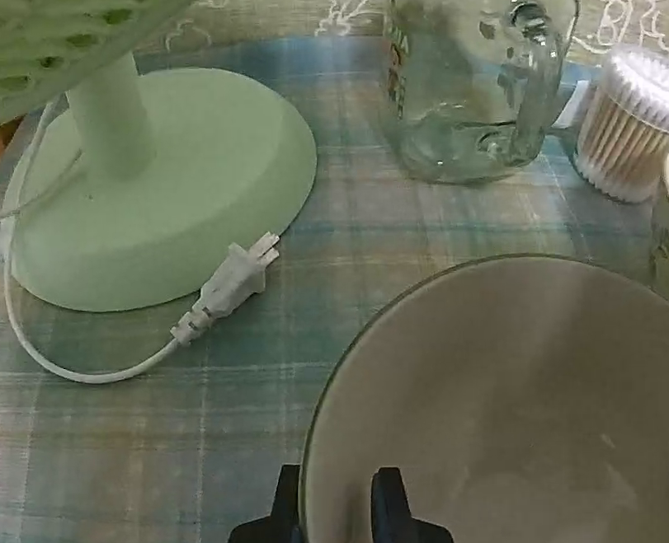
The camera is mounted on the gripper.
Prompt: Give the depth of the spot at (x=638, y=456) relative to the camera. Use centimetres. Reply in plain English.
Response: It's 12.7 centimeters away.

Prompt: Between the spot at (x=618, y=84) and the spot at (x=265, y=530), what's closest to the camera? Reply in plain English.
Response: The spot at (x=265, y=530) is closest.

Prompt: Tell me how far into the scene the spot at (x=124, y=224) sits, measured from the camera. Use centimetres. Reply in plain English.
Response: I'd say 20.9 centimeters.

